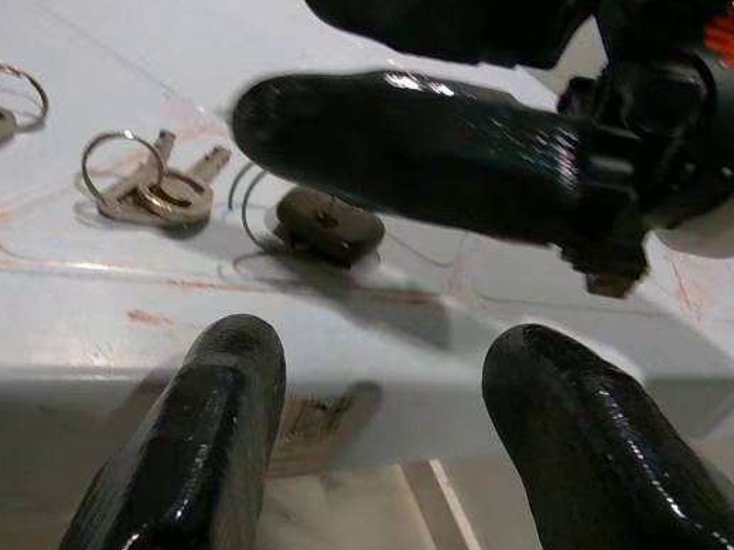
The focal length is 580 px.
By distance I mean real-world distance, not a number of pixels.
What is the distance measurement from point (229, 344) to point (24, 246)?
0.063 meters

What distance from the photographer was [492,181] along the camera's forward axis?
10.7 centimetres

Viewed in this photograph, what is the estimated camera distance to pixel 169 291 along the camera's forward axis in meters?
0.131

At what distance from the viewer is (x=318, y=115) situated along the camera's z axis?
10.9 centimetres

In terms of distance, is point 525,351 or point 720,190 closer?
point 525,351

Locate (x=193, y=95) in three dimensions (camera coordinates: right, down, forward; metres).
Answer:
(-0.066, -0.068, 0.218)

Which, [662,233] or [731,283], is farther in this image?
[731,283]

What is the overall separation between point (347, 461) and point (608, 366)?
9.0 cm

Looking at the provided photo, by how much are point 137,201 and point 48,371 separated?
60 millimetres

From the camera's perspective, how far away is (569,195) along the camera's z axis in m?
0.106

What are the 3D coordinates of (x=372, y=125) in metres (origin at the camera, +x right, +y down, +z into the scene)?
(0.001, -0.027, 0.106)

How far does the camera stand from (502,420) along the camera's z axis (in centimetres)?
10.0

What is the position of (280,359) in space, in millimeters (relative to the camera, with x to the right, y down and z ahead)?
(-16, 16, 106)

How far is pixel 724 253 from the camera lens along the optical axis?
0.443 feet

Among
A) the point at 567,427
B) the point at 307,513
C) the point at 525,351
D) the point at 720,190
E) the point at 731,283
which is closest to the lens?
the point at 567,427

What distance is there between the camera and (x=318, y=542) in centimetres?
87.7

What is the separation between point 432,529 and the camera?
95.6 cm

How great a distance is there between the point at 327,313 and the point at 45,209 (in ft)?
0.239

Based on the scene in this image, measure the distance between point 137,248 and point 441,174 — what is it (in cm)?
7.7

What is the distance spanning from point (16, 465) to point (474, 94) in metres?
0.115

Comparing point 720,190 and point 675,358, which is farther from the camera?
point 675,358

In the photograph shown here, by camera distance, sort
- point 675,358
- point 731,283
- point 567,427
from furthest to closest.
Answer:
point 731,283, point 675,358, point 567,427

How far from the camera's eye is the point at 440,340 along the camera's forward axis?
0.160 m
